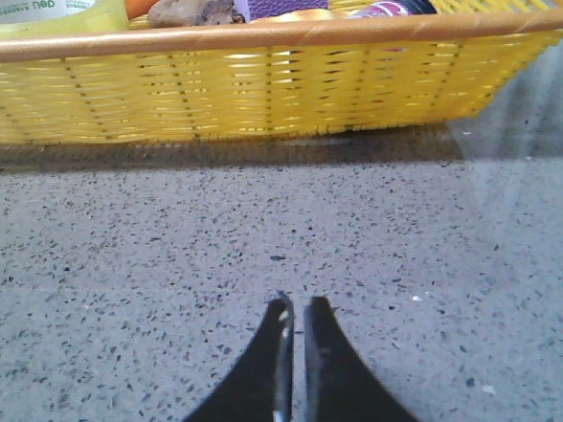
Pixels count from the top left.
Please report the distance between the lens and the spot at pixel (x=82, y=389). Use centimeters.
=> About 15.2 centimeters from the camera.
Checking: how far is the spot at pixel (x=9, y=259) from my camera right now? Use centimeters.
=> Close to 20.0 centimeters.
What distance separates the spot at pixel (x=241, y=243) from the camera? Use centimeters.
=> I'd estimate 20.2 centimeters.
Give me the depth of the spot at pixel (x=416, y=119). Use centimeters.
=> Around 24.2 centimeters.
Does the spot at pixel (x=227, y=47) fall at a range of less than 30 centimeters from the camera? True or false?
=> true
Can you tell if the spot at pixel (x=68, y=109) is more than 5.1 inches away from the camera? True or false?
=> true
